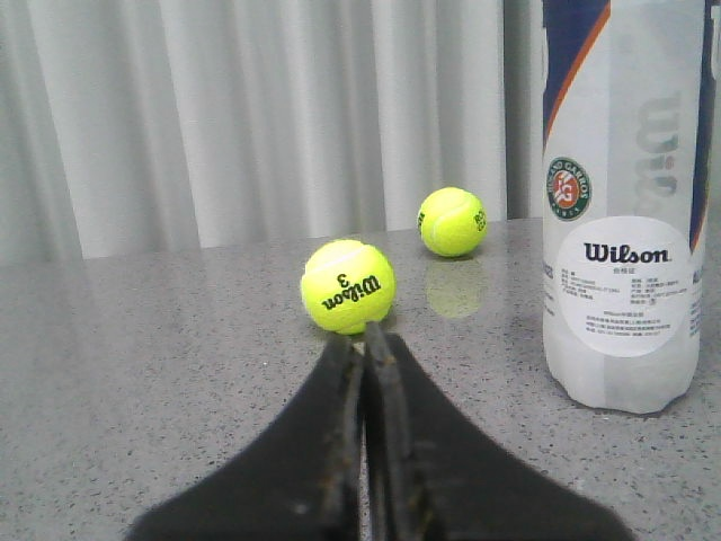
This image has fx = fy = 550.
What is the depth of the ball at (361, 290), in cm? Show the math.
Actual span: about 6.4 cm
Edges: (304, 273), (392, 300)
Span in the image = sqrt((392 - 304)^2 + (300 - 273)^2) = 92 px
Depth = focal length * actual span / span in the image = 550 * 6.4 / 92 = 38.3 cm
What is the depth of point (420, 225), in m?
0.541
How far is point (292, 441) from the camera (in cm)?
7.2
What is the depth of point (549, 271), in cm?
28.7
